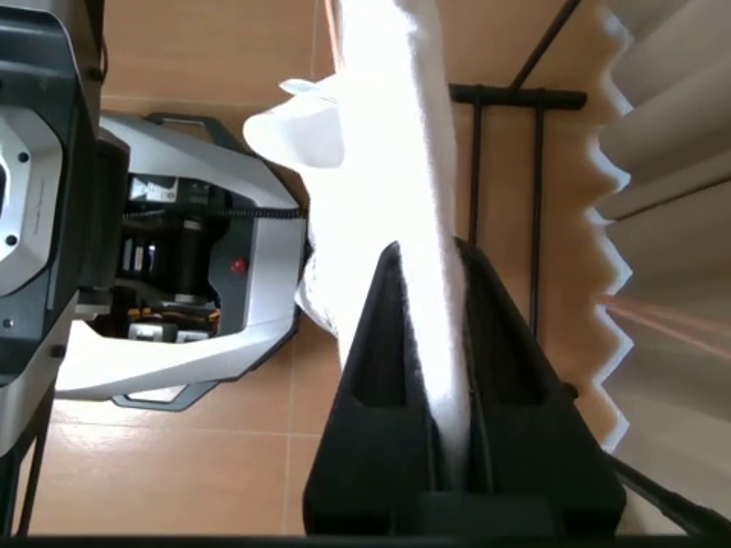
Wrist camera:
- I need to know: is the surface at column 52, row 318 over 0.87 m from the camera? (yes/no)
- no
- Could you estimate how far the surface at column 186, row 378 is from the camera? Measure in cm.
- 98.2 cm
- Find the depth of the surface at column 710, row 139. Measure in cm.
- 82.7 cm
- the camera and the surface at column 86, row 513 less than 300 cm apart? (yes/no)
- yes
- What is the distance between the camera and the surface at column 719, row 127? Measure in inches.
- 31.1 in
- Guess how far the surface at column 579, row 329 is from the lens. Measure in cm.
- 115.8 cm
